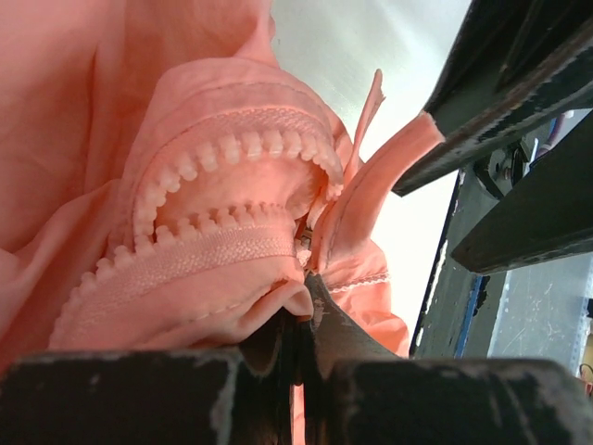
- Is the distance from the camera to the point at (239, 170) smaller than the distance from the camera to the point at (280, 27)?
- yes
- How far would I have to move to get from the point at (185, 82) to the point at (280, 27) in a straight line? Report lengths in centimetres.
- Roughly 8.7cm in a straight line.
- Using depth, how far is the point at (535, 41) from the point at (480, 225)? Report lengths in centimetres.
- Somewhere around 5.7cm.
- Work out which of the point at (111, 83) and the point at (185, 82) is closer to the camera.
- The point at (185, 82) is closer.
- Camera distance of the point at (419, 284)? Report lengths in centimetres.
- Around 23.0cm.
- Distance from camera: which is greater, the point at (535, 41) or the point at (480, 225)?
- My answer is the point at (480, 225).
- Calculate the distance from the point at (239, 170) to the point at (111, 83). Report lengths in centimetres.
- Approximately 4.9cm.
